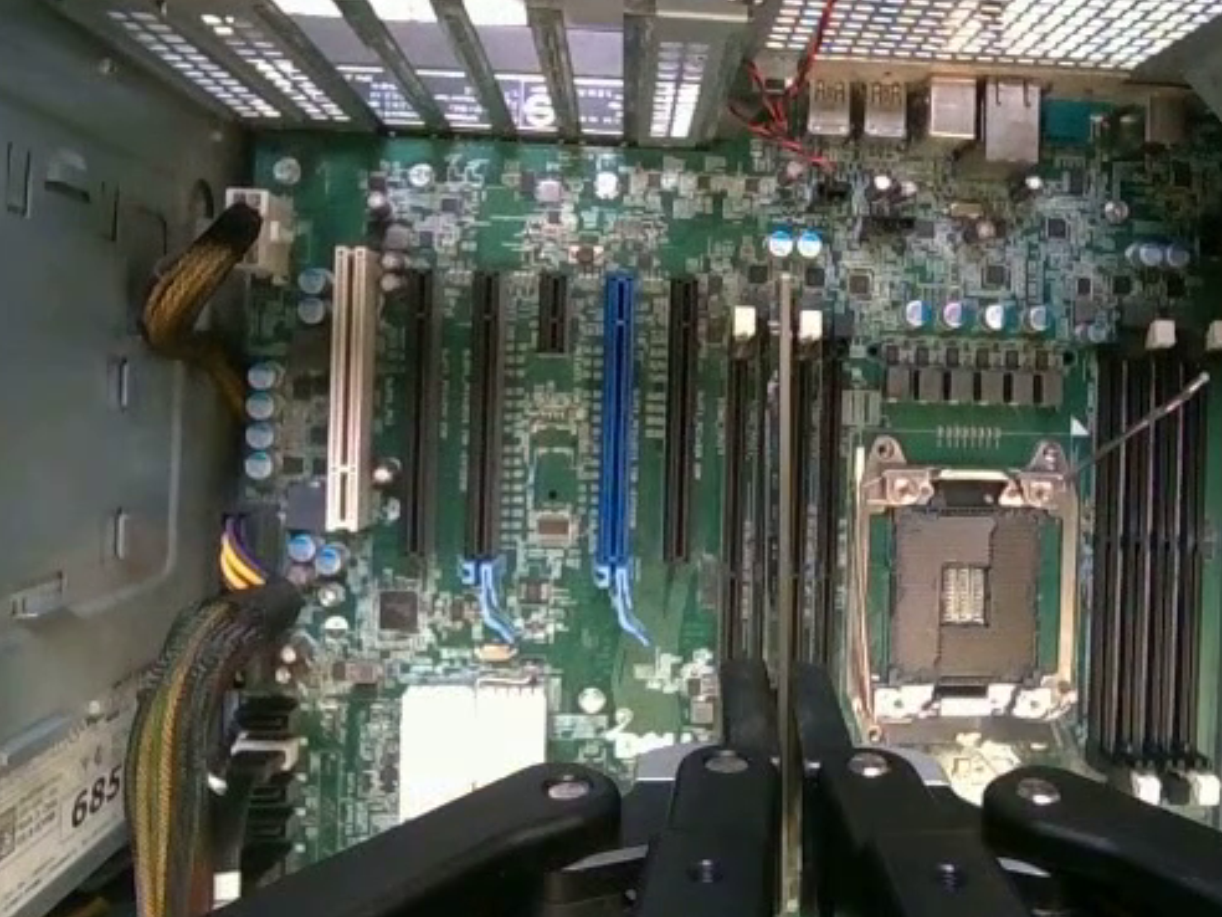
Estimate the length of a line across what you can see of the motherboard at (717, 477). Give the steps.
Physical size ~ 32.0 cm
Edges: (245, 501), (1220, 452)
Size in the image = sqrt((1220 - 245)**2 + (501 - 452)**2) = 976 px
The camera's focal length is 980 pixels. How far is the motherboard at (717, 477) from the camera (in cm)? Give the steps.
Distance from the camera = focal length * physical size / size in the image = 980 * 32.0 / 976 = 32.1 cm
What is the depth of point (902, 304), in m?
0.322
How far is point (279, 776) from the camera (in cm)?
30.1
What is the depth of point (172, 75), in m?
0.253
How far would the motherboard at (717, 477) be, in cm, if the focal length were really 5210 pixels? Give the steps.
Distance from the camera = focal length * physical size / size in the image = 5210 * 32.0 / 976 = 170.8 cm
